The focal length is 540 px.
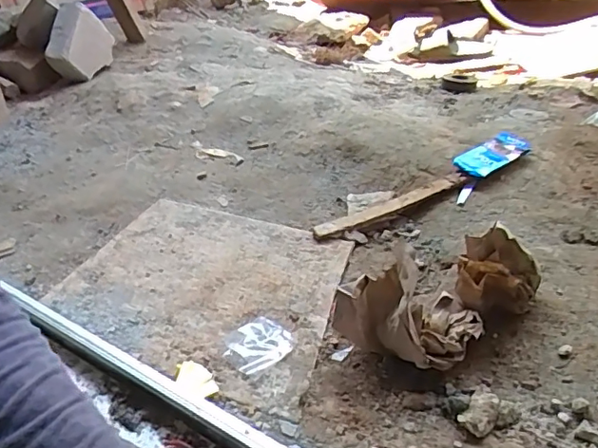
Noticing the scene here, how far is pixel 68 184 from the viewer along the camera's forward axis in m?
0.960

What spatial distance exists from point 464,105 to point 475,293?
597mm

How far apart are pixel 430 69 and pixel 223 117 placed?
60.8 centimetres

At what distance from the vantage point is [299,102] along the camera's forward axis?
1.057 m

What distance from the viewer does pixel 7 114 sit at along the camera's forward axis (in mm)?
1185

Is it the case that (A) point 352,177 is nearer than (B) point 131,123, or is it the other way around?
(A) point 352,177

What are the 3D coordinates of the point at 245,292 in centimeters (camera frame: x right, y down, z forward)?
(-6.8, 8.8, 68.1)

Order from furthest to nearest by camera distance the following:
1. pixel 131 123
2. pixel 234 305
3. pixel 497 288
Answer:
pixel 131 123 > pixel 234 305 > pixel 497 288

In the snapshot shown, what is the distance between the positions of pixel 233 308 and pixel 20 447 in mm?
398

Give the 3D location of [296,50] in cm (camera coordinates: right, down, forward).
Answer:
(-0.8, -51.2, 157.8)

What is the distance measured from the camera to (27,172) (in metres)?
1.002

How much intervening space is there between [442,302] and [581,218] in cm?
24.7

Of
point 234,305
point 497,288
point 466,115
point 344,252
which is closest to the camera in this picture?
point 497,288

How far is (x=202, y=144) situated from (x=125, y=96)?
0.839ft

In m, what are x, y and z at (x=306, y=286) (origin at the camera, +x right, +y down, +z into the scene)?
(0.010, 0.080, 0.683)

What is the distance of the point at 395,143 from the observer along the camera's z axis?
34.14 inches

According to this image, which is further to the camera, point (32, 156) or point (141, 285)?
point (32, 156)

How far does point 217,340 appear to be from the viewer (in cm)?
61.8

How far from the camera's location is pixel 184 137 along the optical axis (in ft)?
3.460

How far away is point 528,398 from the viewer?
51.0 centimetres

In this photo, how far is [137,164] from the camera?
98.8cm

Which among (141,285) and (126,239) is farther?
(126,239)

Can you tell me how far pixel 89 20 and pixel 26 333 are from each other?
130.2 cm
